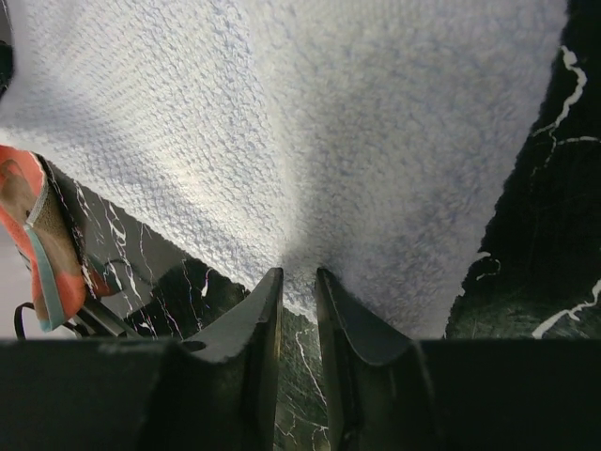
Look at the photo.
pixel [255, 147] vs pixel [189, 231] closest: pixel [255, 147]
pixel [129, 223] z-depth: 10.4 inches
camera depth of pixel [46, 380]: 1.3 inches
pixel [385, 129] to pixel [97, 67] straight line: 5.1 inches
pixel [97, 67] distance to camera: 6.1 inches
